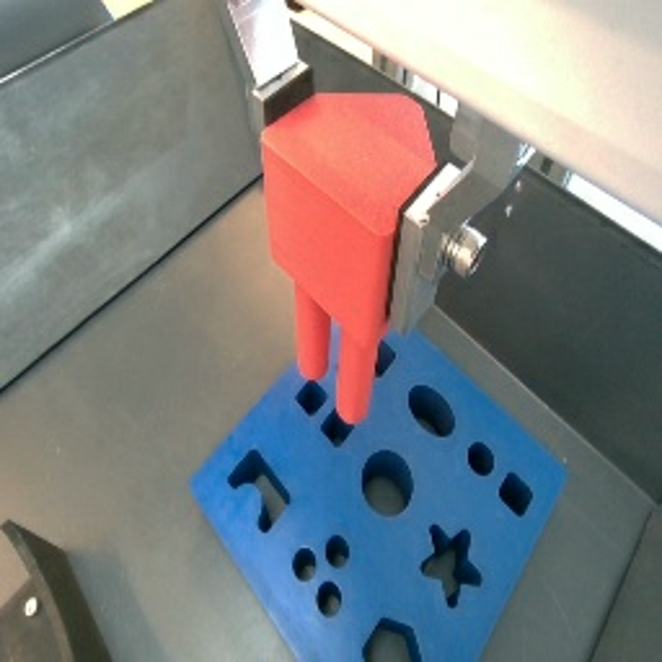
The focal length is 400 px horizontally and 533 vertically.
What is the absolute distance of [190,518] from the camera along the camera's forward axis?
0.374 metres

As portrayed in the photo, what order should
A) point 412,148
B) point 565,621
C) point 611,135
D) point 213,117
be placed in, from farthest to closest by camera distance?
point 213,117 > point 565,621 > point 412,148 > point 611,135

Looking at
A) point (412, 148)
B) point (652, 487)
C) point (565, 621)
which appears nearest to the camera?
point (412, 148)

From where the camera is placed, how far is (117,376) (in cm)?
44.1

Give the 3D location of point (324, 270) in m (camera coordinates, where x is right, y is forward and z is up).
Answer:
(0.000, 0.133, 0.015)

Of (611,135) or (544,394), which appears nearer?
(611,135)

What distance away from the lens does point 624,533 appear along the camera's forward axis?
357 mm

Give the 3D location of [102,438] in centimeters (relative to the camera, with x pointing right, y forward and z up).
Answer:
(-22.7, 41.1, -8.3)

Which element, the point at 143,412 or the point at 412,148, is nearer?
the point at 412,148

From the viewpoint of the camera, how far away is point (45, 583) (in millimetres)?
301

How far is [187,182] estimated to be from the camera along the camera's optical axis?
0.521 meters

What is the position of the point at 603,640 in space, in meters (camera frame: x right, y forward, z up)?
(0.221, 0.315, -0.183)

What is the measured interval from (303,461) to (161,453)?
15.6 cm

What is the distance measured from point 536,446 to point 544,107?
33.1 centimetres

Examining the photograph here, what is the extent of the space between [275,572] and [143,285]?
0.318 m

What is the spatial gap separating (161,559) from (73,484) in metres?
0.111

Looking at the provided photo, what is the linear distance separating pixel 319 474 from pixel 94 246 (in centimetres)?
34.1

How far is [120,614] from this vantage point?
0.343 meters

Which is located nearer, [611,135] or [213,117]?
[611,135]

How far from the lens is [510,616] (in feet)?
1.096

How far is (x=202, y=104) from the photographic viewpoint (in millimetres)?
532

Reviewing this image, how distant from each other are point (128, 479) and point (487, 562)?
0.329 m

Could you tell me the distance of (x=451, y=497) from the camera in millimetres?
328
